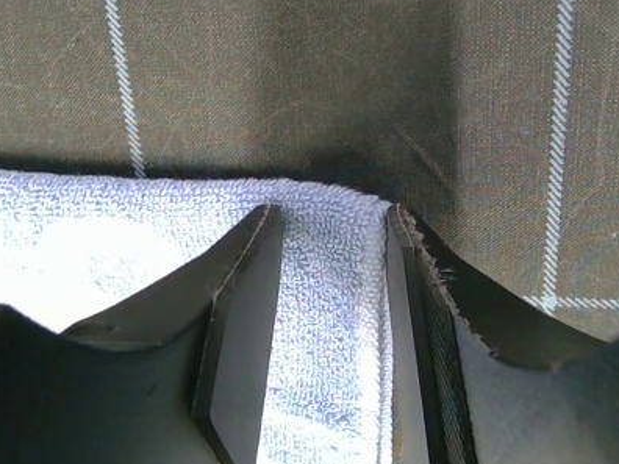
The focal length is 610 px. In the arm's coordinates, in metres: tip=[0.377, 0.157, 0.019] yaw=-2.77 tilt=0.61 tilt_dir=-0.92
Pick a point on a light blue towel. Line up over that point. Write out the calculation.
Light blue towel: at (53, 247)
Spot straight below the gripper: (331, 223)
Offset right in the image ≈ -0.076 m
Offset up in the image ≈ -0.012 m
Image right, in the arm's axes = (cos(yaw), sin(yaw)) = (cos(-2.77), sin(-2.77)) = (-0.932, -0.363)
Image up, in the arm's axes = (-sin(yaw), cos(yaw)) = (0.363, -0.932)
Move = offset right · image right + offset up · image up = -0.076 · (-0.932, -0.363) + (-0.012) · (0.363, -0.932) = (0.066, 0.039) m
Target = tip + move = (0.377, 0.157) + (0.066, 0.039) = (0.443, 0.196) m
Distance to move = √(0.066² + 0.039²) = 0.077 m
Lined up before the move (within 0.02 m)? 0.077 ≥ 0.02, so no
